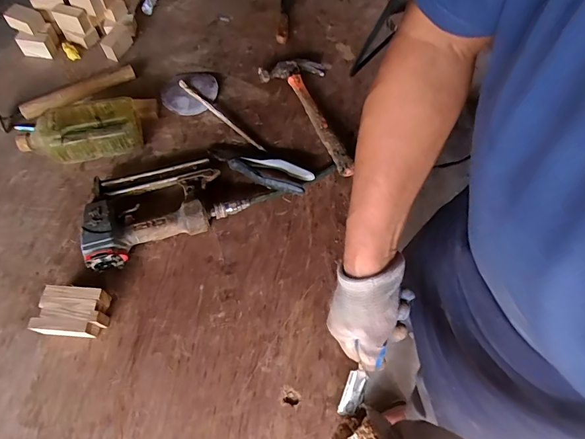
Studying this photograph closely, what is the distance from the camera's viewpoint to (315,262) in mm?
591

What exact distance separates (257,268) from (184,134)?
1.004ft

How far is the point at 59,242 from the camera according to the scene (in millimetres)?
574

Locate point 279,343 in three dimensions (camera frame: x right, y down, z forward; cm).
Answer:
(-2.0, 17.9, 53.4)

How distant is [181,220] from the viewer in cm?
56.7

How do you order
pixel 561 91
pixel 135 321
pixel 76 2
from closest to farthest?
pixel 561 91
pixel 135 321
pixel 76 2

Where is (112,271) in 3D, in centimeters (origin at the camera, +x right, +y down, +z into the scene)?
(-28.4, 8.1, 55.5)

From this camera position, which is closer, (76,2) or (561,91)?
(561,91)

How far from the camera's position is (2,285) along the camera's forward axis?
539 millimetres

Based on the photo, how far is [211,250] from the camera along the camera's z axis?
0.594 meters

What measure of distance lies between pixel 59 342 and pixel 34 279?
0.112 meters

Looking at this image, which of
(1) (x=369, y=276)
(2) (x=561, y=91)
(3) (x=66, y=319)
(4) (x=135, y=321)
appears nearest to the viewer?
(2) (x=561, y=91)

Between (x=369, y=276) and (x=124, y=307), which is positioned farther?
(x=124, y=307)

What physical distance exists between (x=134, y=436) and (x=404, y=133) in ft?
1.625

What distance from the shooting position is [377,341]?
1.339ft

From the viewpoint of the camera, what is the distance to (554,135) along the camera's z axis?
0.218m

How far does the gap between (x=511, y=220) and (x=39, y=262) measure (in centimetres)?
62.8

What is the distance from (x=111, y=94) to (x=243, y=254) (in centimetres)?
45.3

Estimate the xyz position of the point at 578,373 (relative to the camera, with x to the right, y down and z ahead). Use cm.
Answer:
(20.7, 11.3, 29.2)

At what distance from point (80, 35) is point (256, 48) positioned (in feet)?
1.235

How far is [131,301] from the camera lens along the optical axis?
1.788ft

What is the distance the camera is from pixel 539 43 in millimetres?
220
